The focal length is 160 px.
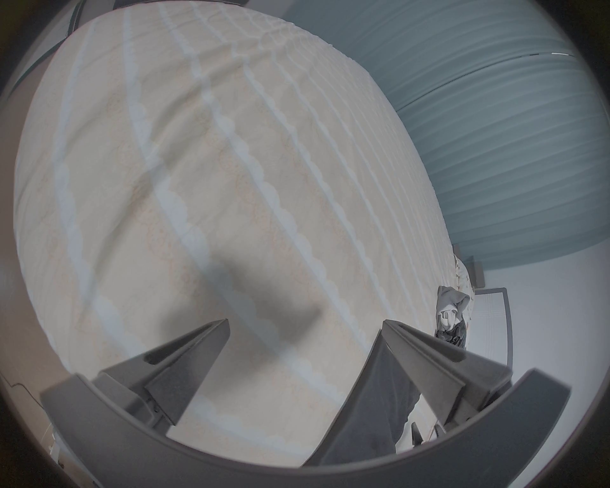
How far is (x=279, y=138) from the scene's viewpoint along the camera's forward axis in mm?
165

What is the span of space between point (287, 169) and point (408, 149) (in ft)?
2.62

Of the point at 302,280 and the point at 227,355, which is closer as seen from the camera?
the point at 227,355

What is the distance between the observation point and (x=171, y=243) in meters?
0.09

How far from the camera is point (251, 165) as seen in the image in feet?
0.46

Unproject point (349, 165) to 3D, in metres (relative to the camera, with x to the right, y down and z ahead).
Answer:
(0.072, -0.125, 0.241)

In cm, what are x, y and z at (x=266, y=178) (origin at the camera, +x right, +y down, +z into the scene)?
(-3.5, -6.2, 14.8)

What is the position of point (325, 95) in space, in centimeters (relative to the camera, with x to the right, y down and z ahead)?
(4.4, -29.0, 25.2)

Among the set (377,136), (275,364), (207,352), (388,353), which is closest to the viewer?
(207,352)

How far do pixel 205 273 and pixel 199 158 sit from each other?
9.2cm

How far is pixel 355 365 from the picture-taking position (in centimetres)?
17.5

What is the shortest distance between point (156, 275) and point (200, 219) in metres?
0.05

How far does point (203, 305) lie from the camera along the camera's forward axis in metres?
0.10

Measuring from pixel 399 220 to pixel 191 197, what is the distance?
1.213 feet

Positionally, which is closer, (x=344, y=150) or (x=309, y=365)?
(x=309, y=365)

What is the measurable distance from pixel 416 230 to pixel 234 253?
470 millimetres

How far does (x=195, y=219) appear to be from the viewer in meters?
0.10

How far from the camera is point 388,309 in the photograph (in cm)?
23.9

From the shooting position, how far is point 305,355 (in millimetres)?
138

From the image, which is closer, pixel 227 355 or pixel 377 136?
pixel 227 355

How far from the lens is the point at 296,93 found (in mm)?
198

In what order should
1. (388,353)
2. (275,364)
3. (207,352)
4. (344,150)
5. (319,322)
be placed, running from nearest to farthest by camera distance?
(207,352), (275,364), (319,322), (388,353), (344,150)

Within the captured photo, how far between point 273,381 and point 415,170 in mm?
854
